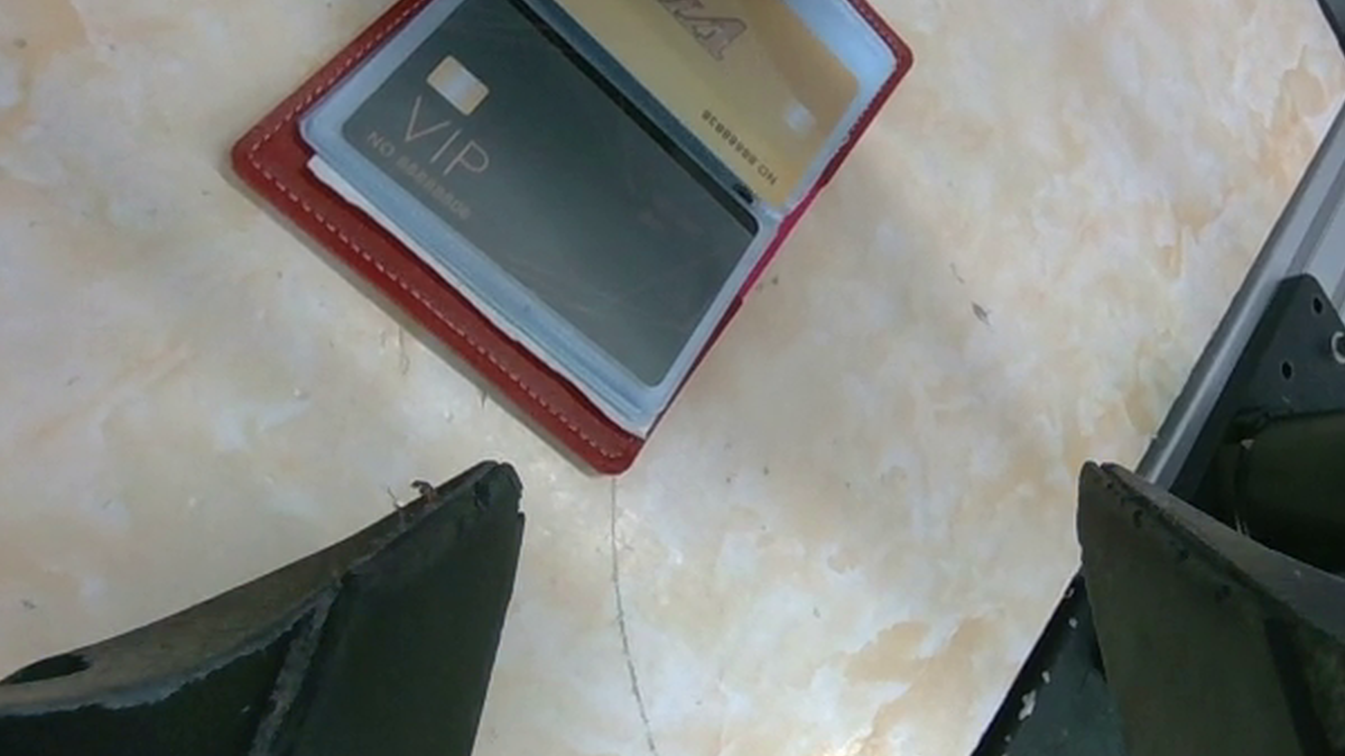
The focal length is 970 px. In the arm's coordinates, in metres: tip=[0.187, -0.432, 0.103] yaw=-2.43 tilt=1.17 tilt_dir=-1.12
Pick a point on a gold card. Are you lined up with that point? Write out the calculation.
Gold card: pixel (693, 28)
Spot straight below the gripper: (591, 518)
Offset right in the picture ≈ 0.013 m
Offset up in the picture ≈ 0.121 m
Picture right, in the arm's axes = (cos(yaw), sin(yaw)) = (cos(-2.43), sin(-2.43)) = (-0.757, -0.653)
Picture up, in the arm's axes = (-sin(yaw), cos(yaw)) = (0.653, -0.757)
Move = offset right × picture right + offset up × picture up = 0.013 × (-0.757, -0.653) + 0.121 × (0.653, -0.757) = (0.069, -0.100) m
New position = tip + move = (0.187, -0.432) + (0.069, -0.100) = (0.256, -0.532) m
Length of the move = √(0.069² + (-0.100)²) = 0.121 m
Lined up (within 0.02 m)? 0.121 ≥ 0.02, so no
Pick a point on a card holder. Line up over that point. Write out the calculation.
Card holder: pixel (279, 160)
Spot straight below the gripper: (591, 518)
Offset right in the picture ≈ -0.073 m
Offset up in the picture ≈ 0.067 m
Picture right, in the arm's axes = (cos(yaw), sin(yaw)) = (cos(-2.43), sin(-2.43)) = (-0.757, -0.653)
Picture up, in the arm's axes = (-sin(yaw), cos(yaw)) = (0.653, -0.757)
Move = offset right × picture right + offset up × picture up = -0.073 × (-0.757, -0.653) + 0.067 × (0.653, -0.757) = (0.099, -0.003) m
New position = tip + move = (0.187, -0.432) + (0.099, -0.003) = (0.286, -0.435) m
Length of the move = √(0.099² + (-0.003)²) = 0.099 m
Lined up to begin with (within 0.02 m)? 0.099 ≥ 0.02, so no
